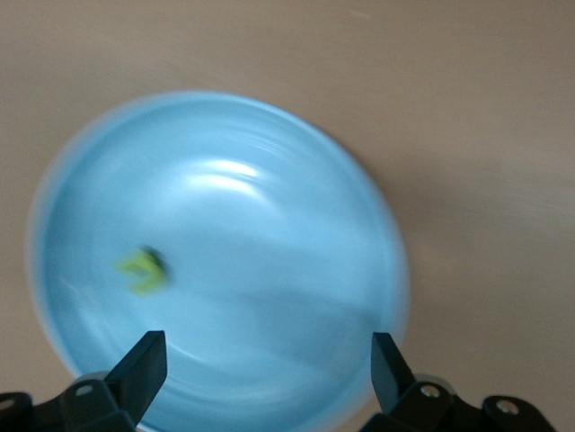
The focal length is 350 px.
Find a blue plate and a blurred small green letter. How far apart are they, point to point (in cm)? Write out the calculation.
Blue plate: at (269, 377), depth ~ 21.0 cm
Blurred small green letter: at (143, 269), depth ~ 20.2 cm
Difference across the image ~ 9.9 cm
Depth difference = 21.0 - 20.2 = 0.8 cm
Total distance = sqrt(difference across the image**2 + depth difference**2) = sqrt(9.9**2 + 0.8**2) = 9.9 cm
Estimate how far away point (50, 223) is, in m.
0.188
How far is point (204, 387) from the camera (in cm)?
21.6
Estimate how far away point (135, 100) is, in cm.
19.5
